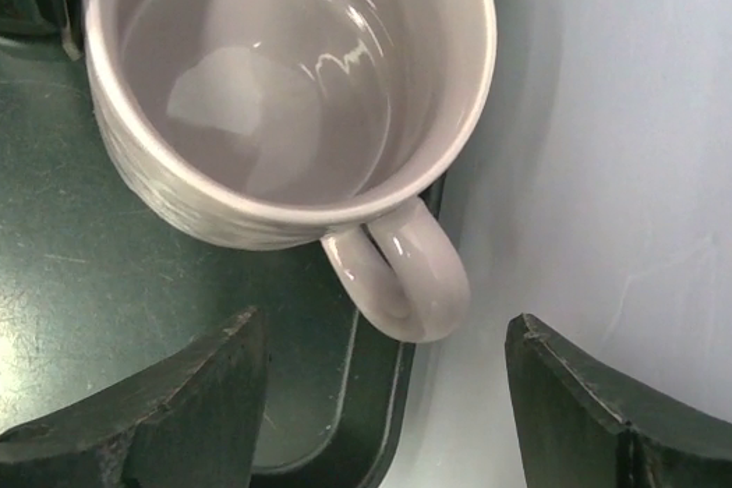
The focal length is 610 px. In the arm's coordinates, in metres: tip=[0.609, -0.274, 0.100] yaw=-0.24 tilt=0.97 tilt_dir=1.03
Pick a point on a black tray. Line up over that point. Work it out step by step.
Black tray: at (9, 286)
Spot straight below the gripper: (308, 310)
Error right in the picture ≈ -0.094 m
Error up in the picture ≈ 0.009 m
Picture right, in the arm's axes = (cos(yaw), sin(yaw)) = (cos(-0.24), sin(-0.24)) = (0.971, -0.238)
Picture up, in the arm's axes = (-sin(yaw), cos(yaw)) = (0.238, 0.971)
Move = error right × picture right + error up × picture up = -0.094 × (0.971, -0.238) + 0.009 × (0.238, 0.971) = (-0.089, 0.031) m
New position = tip + move = (0.609, -0.274) + (-0.089, 0.031) = (0.520, -0.243) m
Length of the move = √((-0.089)² + 0.031²) = 0.094 m
Lined up already (within 0.02 m)? 0.094 ≥ 0.02, so no
